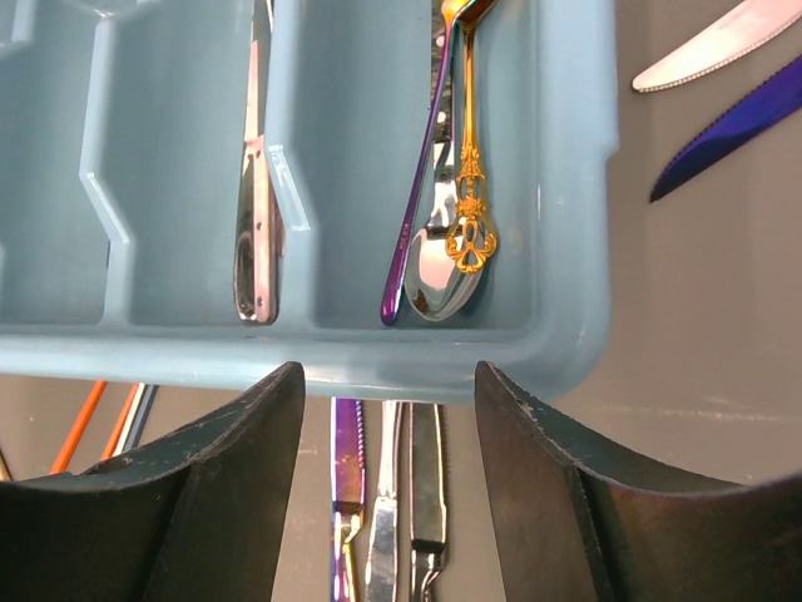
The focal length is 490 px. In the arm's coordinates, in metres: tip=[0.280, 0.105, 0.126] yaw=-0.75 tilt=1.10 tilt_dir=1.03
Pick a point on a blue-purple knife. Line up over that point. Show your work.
Blue-purple knife: pixel (775, 99)
Spot straight below the gripper: (414, 375)
Error right in the picture ≈ 0.143 m
Error up in the picture ≈ 0.127 m
Picture right, in the arm's axes = (cos(yaw), sin(yaw)) = (cos(-0.75), sin(-0.75)) = (0.732, -0.682)
Picture up, in the arm's axes = (-sin(yaw), cos(yaw)) = (0.682, 0.732)
Move = error right × picture right + error up × picture up = 0.143 × (0.732, -0.682) + 0.127 × (0.682, 0.732) = (0.191, -0.005) m
New position = tip + move = (0.280, 0.105) + (0.191, -0.005) = (0.471, 0.100) m
Distance to move = √(0.191² + (-0.005)²) = 0.191 m
Already lined up (within 0.02 m)? 0.191 ≥ 0.02, so no
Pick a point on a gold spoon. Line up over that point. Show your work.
Gold spoon: pixel (480, 238)
Spot straight below the gripper: (414, 375)
Error right in the picture ≈ 0.010 m
Error up in the picture ≈ 0.069 m
Picture right, in the arm's axes = (cos(yaw), sin(yaw)) = (cos(-0.75), sin(-0.75)) = (0.732, -0.682)
Picture up, in the arm's axes = (-sin(yaw), cos(yaw)) = (0.682, 0.732)
Move = error right × picture right + error up × picture up = 0.010 × (0.732, -0.682) + 0.069 × (0.682, 0.732) = (0.054, 0.044) m
New position = tip + move = (0.280, 0.105) + (0.054, 0.044) = (0.334, 0.149) m
Distance to move = √(0.054² + 0.044²) = 0.070 m
Already lined up (within 0.02 m)? 0.070 ≥ 0.02, so no
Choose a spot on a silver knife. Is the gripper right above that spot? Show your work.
Silver knife: pixel (753, 21)
Spot straight below the gripper: (414, 375)
Error right in the picture ≈ 0.138 m
Error up in the picture ≈ 0.166 m
Picture right, in the arm's axes = (cos(yaw), sin(yaw)) = (cos(-0.75), sin(-0.75)) = (0.732, -0.682)
Picture up, in the arm's axes = (-sin(yaw), cos(yaw)) = (0.682, 0.732)
Move = error right × picture right + error up × picture up = 0.138 × (0.732, -0.682) + 0.166 × (0.682, 0.732) = (0.214, 0.027) m
New position = tip + move = (0.280, 0.105) + (0.214, 0.027) = (0.494, 0.132) m
Distance to move = √(0.214² + 0.027²) = 0.216 m
Lined up (within 0.02 m)? 0.216 ≥ 0.02, so no
